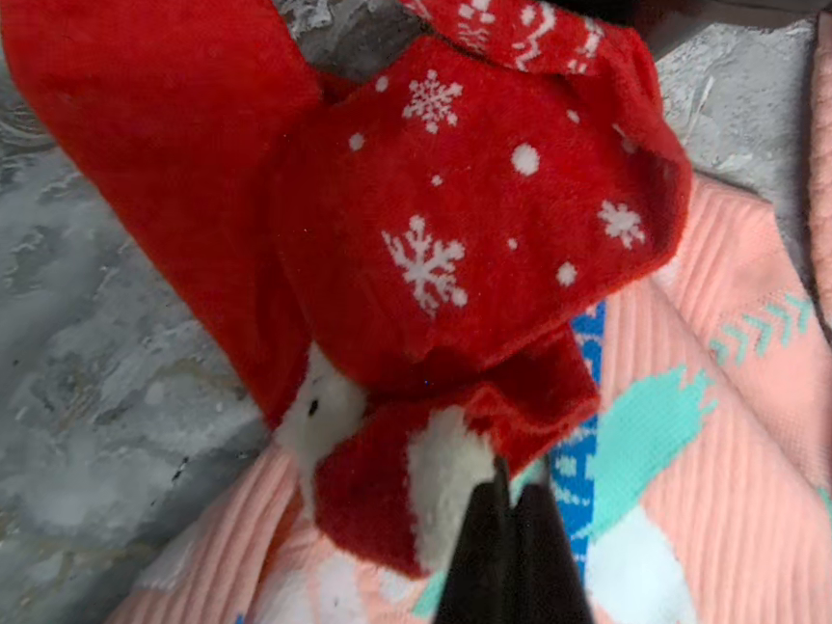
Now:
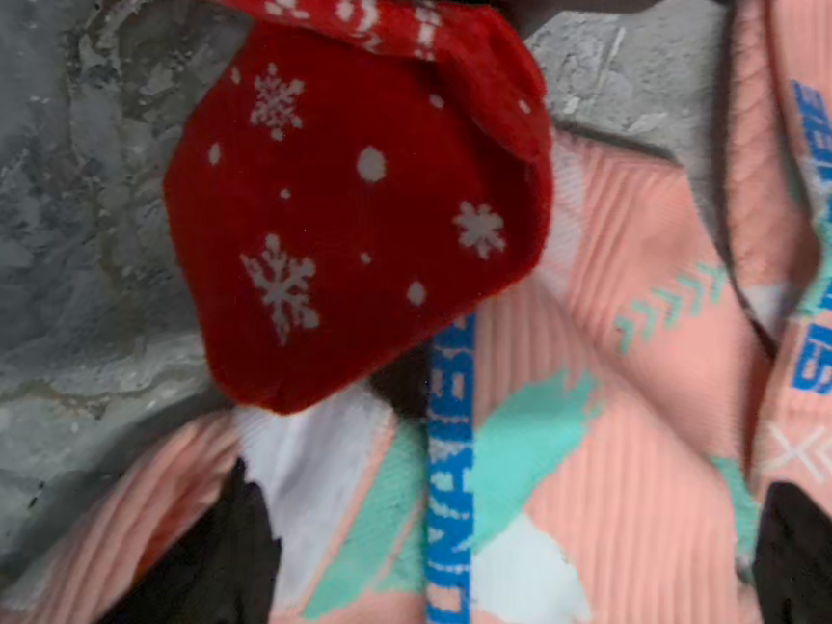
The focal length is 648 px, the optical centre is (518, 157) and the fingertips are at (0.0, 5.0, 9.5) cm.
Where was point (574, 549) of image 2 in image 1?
[683, 549]
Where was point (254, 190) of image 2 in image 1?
[405, 176]
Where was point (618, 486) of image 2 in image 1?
[726, 489]
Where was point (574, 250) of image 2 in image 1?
[677, 268]
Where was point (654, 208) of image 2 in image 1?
[746, 238]
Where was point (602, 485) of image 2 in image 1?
[711, 486]
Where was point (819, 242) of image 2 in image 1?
out of view
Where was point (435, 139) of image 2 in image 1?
[578, 143]
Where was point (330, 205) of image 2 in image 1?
[480, 194]
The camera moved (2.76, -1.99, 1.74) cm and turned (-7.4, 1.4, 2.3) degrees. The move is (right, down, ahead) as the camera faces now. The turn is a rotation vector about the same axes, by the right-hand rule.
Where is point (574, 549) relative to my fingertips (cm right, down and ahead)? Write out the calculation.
In image 1: (683, 549)
Lens distortion: small
Corrected for the turn = (683, 549) rotated by (7.4, -1.4, -2.3) degrees = (669, 435)
Parallax in y = 435 − 549 = -114 px
Pixels from centre = 435 − 157 = 278 px
Depth = (focal length × move down − pixels from centre × move ahead) ÷ parallax = (648 × (-1.99) − 278 × 1.74) ÷ (-114) = (-1289.52 − 483.72) ÷ (-114) = -1773.24 ÷ (-114) = 15.6 cm
Right of the camera ≈ 1.3 cm
Down from the camera ≈ 8.9 cm
From the fingertips = (right, down, depth) − fingertips = (1.3, 8.9, 15.6) − (0.0, 5.0, 9.5) = (1.3, 3.9, 6.1) cm
Between the fingers? no
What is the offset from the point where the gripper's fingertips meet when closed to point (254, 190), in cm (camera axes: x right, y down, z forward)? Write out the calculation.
In image 1: (405, 176)
Lens distortion: small
Corrected for the turn = (405, 176) rotated by (7.4, -1.4, -2.3) degrees = (387, 97)
Parallax in x = 387 − 254 = 133 px
Pixels from centre = 387 − 518 = -131 px
Depth = (focal length × move right − pixels from centre × move ahead) ÷ parallax = (648 × 2.76 − (-131) × 1.74) ÷ 133 = (1788.48 − (-227.94)) ÷ 133 = 2016.42 ÷ 133 = 15.2 cm
Right of the camera = (x − centre x) × depth ÷ focal length = (254 − 518) × 15.2 ÷ 648 = -6.2 cm
Down from the camera = (y − centre y) × depth ÷ focal length = (190 − 157) × 15.2 ÷ 648 = 0.8 cm
From the fingertips = (right, down, depth) − fingertips = (-6.2, 0.8, 15.2) − (0.0, 5.0, 9.5) = (-6.2, -4.2, 5.7) cm
Between the fingers? no
